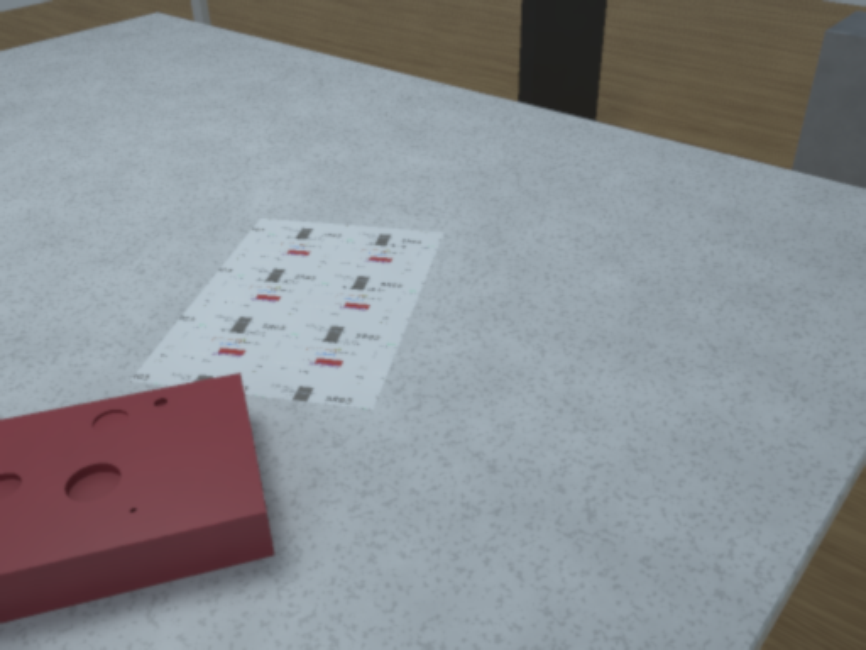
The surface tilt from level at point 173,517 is 0 deg.
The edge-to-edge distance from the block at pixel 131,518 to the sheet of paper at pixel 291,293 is 2.1cm.
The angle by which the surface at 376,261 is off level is 0 deg.
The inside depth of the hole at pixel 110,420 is 0.3cm.
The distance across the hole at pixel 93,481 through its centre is 3.5cm.
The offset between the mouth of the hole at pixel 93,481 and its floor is 0.8cm.
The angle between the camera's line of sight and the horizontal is 35 deg.
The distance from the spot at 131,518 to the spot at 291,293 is 32.6cm.
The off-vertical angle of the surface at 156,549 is 0 deg.
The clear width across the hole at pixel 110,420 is 2.5cm.
